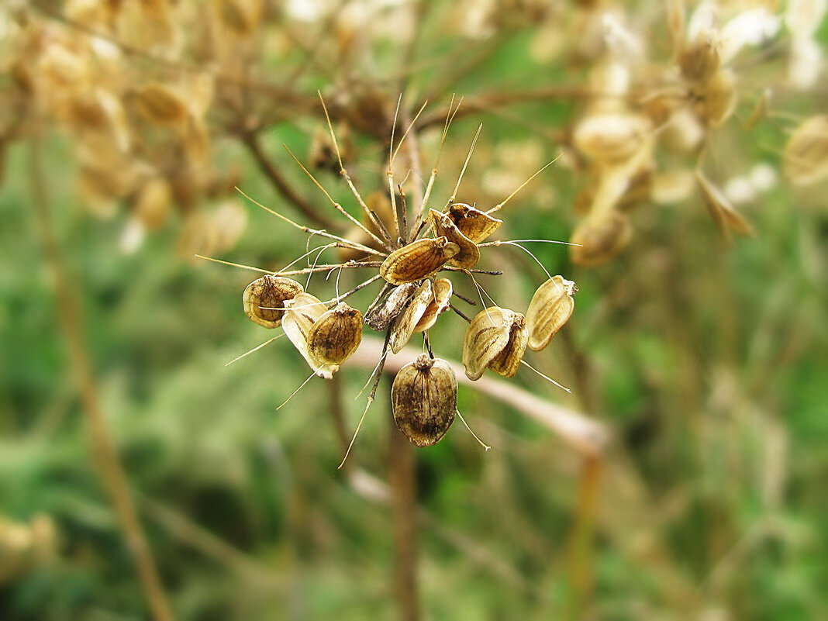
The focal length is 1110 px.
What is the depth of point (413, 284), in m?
0.110
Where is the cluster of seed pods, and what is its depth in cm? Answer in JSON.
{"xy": [414, 317], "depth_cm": 10.5}
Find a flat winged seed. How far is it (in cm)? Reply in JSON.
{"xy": [425, 400], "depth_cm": 11.0}
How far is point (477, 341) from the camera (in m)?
0.113
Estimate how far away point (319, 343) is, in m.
0.110
